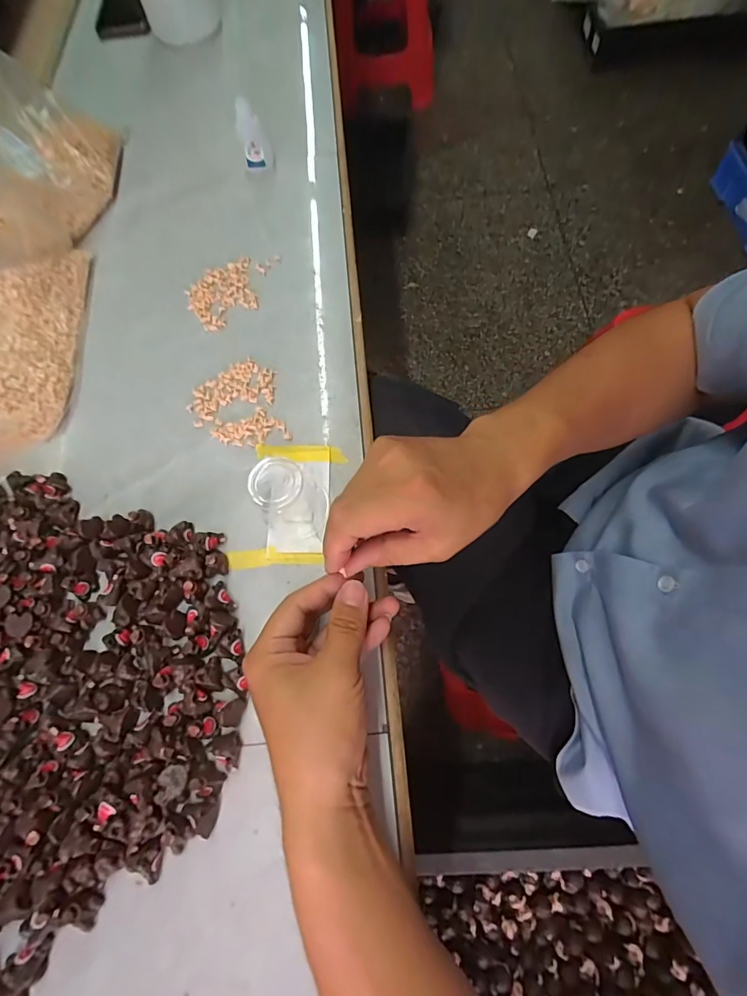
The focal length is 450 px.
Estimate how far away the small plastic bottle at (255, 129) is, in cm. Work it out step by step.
Edge pixels: (240, 96), (263, 170)
Actual span ≈ 8.4 cm
Span in pixels = √((263 - 240)² + (170 - 96)²) = 77 px
Distance = focal length · actual span / span in pixels = 450 · 8.4 / 77 = 49.1 cm
